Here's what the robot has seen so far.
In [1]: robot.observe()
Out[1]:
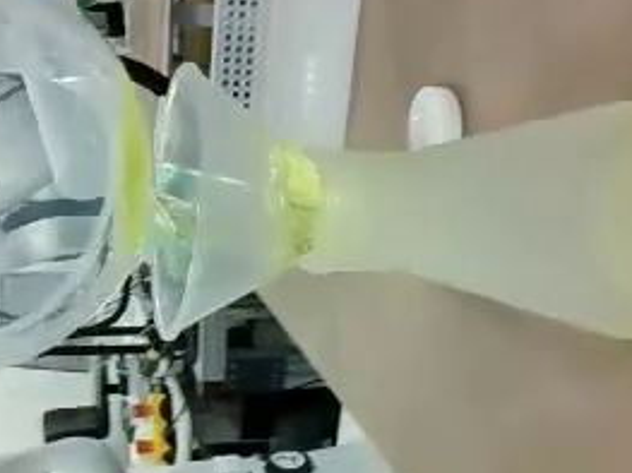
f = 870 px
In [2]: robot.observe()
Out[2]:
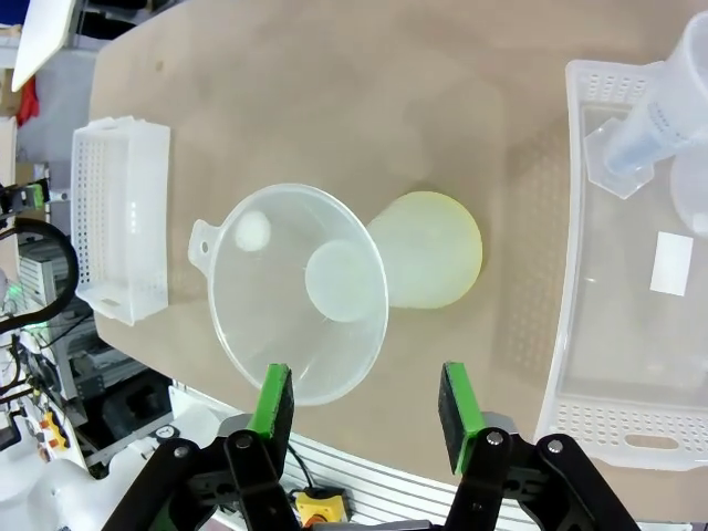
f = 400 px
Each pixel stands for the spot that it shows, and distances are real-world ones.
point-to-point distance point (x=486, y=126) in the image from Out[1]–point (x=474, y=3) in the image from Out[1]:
8.0 cm
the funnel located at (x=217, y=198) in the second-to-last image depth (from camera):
27.2 cm
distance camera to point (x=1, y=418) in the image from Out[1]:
415.0 cm
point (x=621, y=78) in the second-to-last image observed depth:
40.5 cm
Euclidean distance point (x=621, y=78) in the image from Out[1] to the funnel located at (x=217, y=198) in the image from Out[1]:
23.3 cm
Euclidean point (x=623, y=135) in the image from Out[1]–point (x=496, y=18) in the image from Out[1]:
18.9 cm
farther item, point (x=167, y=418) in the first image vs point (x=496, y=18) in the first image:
point (x=167, y=418) in the first image
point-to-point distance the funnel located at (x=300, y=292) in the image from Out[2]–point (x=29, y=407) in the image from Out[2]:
243.4 cm
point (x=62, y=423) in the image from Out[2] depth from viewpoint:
131.9 cm
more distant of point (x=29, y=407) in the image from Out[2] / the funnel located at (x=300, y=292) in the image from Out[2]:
point (x=29, y=407) in the image from Out[2]
